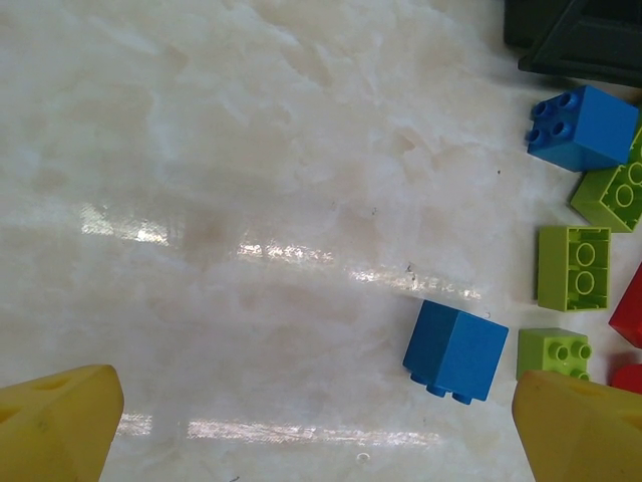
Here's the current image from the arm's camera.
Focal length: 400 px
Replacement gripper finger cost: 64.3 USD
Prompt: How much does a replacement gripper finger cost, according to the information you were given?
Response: A replacement gripper finger costs 64.3 USD.

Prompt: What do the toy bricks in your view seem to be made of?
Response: Hard, molded plastic

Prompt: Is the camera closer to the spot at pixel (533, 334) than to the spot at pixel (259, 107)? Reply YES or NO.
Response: NO

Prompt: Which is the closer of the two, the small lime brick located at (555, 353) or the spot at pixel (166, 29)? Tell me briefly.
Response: Should be the spot at pixel (166, 29).

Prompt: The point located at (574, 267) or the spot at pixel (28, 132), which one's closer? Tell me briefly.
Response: The spot at pixel (28, 132).

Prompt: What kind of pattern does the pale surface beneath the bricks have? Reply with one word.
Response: Marbled

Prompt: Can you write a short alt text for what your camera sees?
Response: Blue, lime and red toy bricks lie toward the right side of a shiny pale surface, with yellow gripper fingers at the lower corners.

